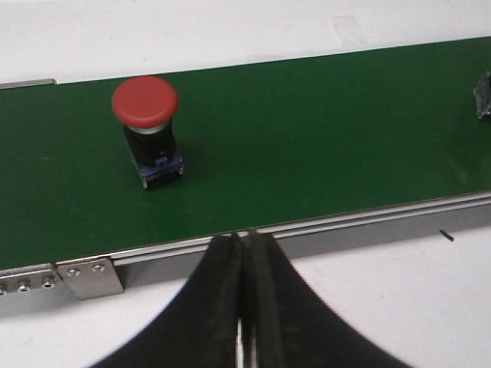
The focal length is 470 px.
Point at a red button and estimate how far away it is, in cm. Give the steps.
Position in the image: (145, 101)
Edges: (112, 101), (177, 101)
Size in pixels = 177 - 112 = 65 px
Physical size: about 3.6 cm
Distance = focal length * physical size / size in pixels = 470 * 3.6 / 65 = 26.0 cm
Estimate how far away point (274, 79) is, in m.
0.393
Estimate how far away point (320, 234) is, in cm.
39.5
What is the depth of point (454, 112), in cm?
38.3
